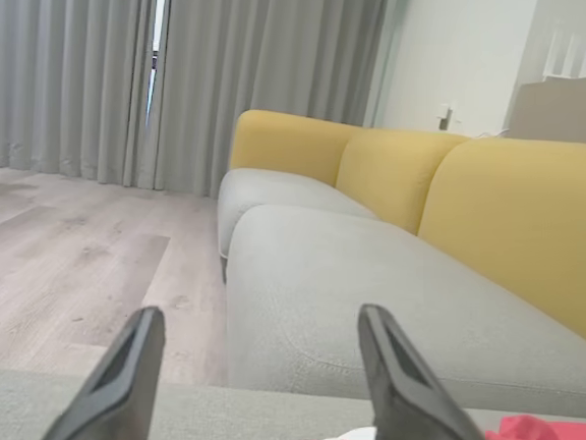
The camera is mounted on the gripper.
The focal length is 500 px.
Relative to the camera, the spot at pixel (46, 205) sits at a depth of 248 cm.
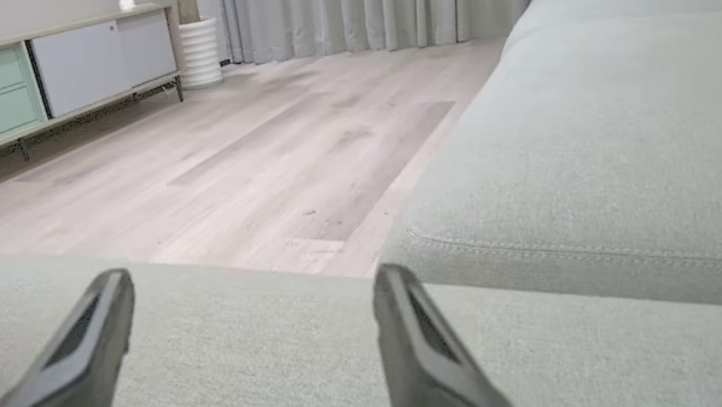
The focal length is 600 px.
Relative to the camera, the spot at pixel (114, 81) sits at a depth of 250 cm.
